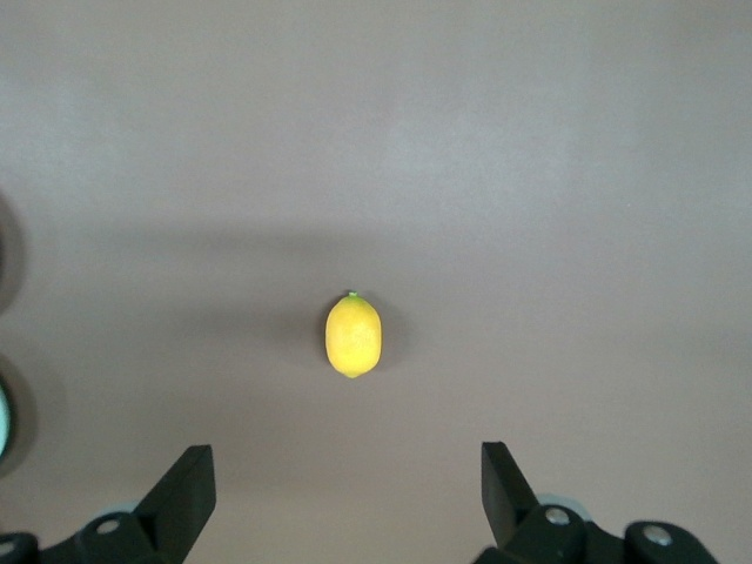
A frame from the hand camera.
Looking at this frame, how far are the fingertips from the lemon @ (x=353, y=335) (m)? Round it. Format: JSON
Answer:
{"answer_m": 0.31}
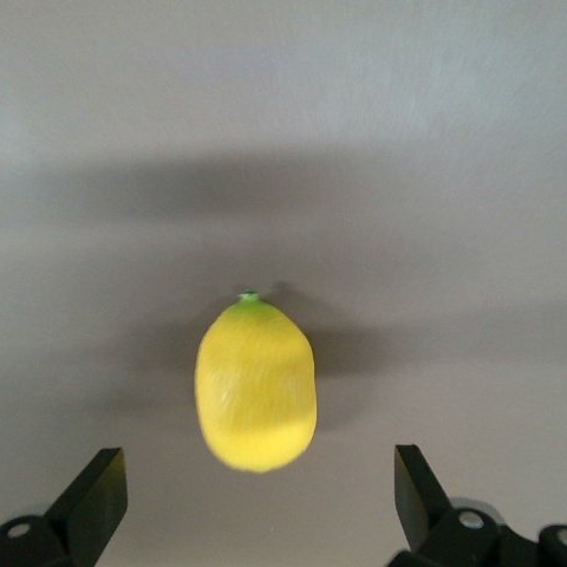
Looking at this frame, how far are the fingertips from the lemon @ (x=256, y=385) (m)? Round it. Format: JSON
Answer:
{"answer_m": 0.05}
